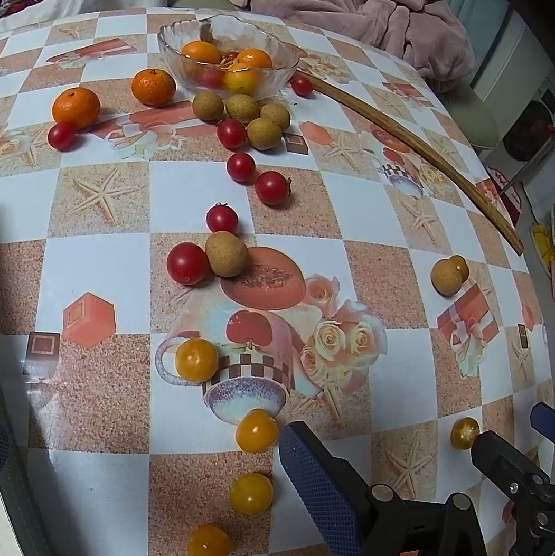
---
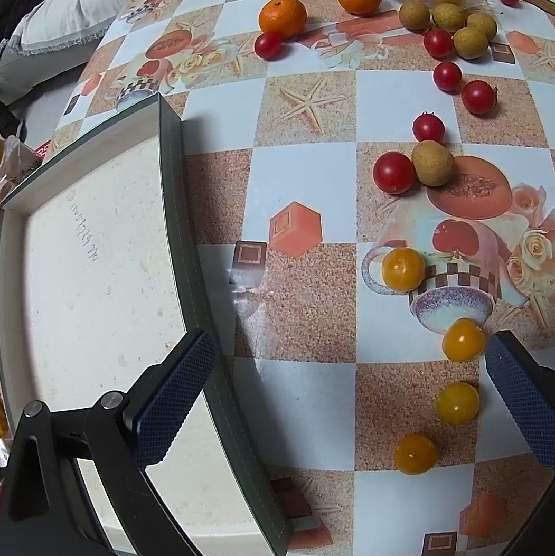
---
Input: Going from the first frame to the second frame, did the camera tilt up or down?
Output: down
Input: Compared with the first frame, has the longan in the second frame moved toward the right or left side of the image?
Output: right
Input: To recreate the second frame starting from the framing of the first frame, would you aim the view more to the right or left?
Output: left
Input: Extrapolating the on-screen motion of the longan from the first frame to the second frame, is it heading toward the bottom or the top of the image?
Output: the top
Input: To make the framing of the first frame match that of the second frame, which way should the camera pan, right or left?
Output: left
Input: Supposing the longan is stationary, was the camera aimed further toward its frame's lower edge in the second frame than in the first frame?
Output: yes
